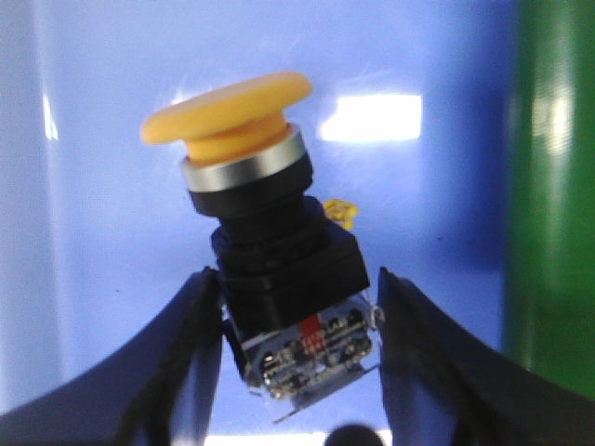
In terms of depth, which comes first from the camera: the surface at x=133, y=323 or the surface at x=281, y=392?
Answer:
The surface at x=281, y=392
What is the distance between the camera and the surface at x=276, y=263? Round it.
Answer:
About 11 centimetres
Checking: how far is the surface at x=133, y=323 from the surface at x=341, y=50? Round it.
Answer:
About 15 centimetres
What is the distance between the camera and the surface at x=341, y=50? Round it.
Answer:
About 19 centimetres
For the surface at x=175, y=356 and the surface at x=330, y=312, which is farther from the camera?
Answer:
The surface at x=330, y=312
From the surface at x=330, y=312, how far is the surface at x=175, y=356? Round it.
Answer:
About 5 centimetres
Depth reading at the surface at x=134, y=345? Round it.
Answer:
About 8 centimetres
